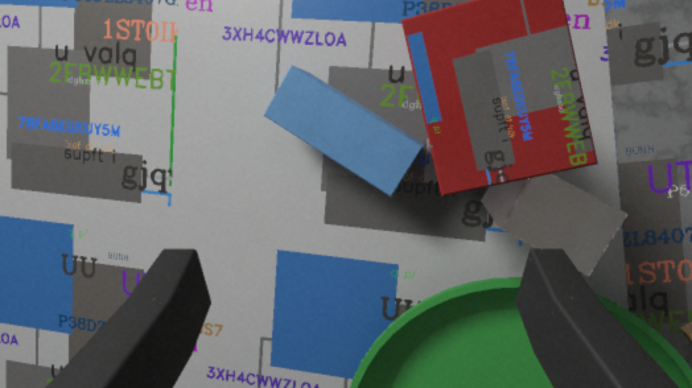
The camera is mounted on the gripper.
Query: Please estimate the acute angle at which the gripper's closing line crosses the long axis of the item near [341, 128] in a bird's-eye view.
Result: 32 degrees.
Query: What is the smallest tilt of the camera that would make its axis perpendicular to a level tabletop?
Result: 15 degrees.
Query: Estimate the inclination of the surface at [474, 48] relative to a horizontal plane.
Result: 0 degrees.
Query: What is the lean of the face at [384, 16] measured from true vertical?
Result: 90 degrees.
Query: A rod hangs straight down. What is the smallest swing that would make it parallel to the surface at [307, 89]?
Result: 90 degrees.
